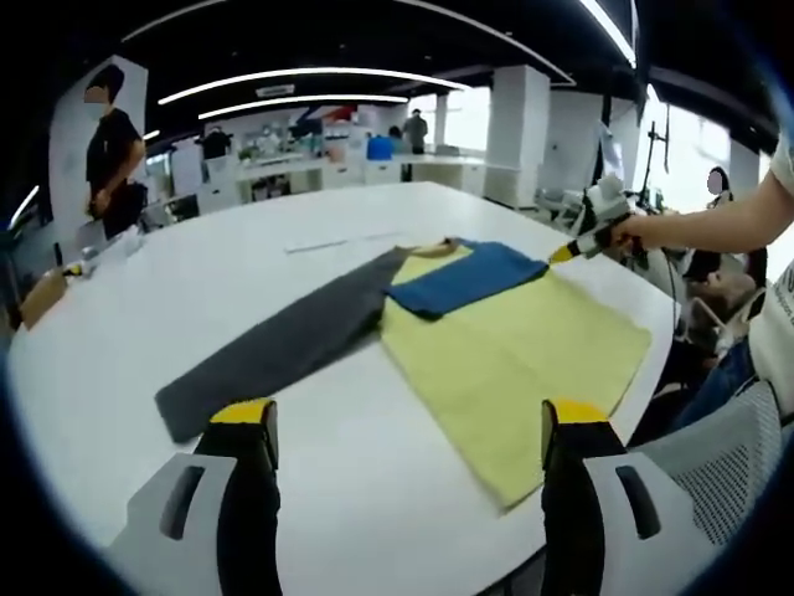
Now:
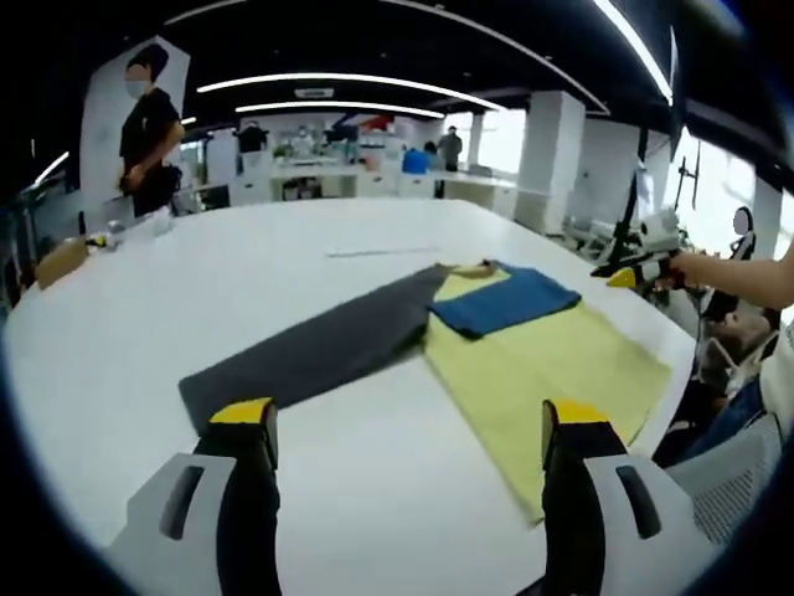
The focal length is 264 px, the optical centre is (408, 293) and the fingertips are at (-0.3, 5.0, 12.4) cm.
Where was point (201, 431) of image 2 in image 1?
[181, 438]
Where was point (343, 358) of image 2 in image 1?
[300, 352]
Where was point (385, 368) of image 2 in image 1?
[341, 358]
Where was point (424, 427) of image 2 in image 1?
[382, 414]
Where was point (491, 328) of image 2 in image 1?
[451, 307]
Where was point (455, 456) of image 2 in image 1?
[418, 444]
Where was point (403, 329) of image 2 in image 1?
[359, 316]
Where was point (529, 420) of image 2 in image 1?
[492, 398]
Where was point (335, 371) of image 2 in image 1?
[293, 366]
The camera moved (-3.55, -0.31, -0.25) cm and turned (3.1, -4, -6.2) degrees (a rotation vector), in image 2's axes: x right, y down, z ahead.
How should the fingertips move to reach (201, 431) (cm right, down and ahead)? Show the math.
Same point in image 1: (181, 438)
Lens distortion: too large to triangulate
Estimated depth ≈ 16.3 cm
Right of the camera ≈ -19.3 cm
Down from the camera ≈ 12.9 cm
Offset = (right, down, depth) - fingertips = (-19.3, 12.9, 16.3) - (-0.3, 5.0, 12.4) = (-19.0, 7.9, 3.9) cm
Between the fingers? no
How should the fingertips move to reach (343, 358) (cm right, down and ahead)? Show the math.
Same point in image 1: (300, 352)
Lens distortion: too large to triangulate
Estimated depth ≈ 28.1 cm
Right of the camera ≈ -7.2 cm
Down from the camera ≈ 7.2 cm
Offset = (right, down, depth) - fingertips = (-7.2, 7.2, 28.1) - (-0.3, 5.0, 12.4) = (-6.9, 2.2, 15.7) cm
Between the fingers? no
